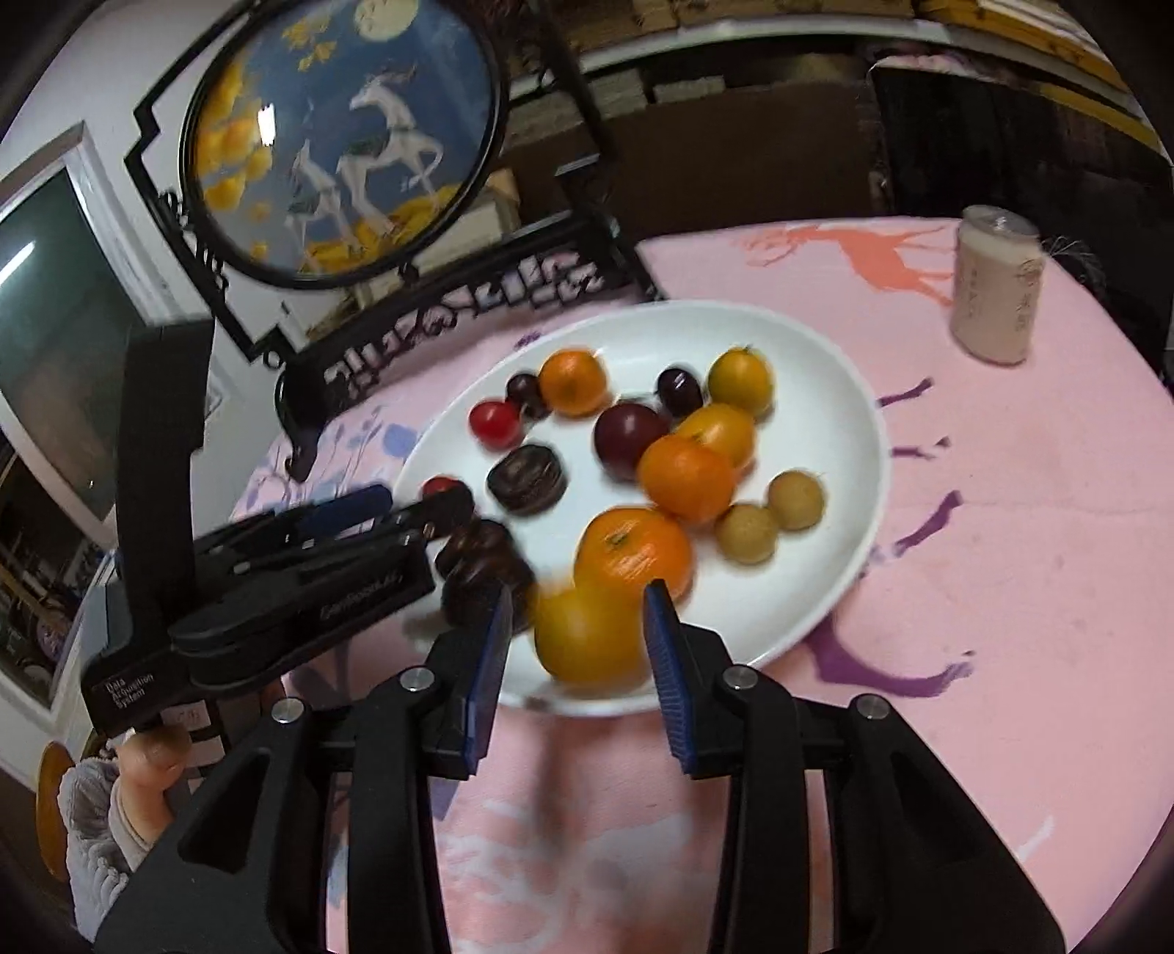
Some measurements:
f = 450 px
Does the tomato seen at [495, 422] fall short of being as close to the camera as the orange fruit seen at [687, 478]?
yes

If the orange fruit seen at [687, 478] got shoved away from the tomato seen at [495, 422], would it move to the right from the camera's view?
yes

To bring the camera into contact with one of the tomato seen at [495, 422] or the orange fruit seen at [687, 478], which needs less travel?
the orange fruit

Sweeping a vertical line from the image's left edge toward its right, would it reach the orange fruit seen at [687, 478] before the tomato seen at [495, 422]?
no

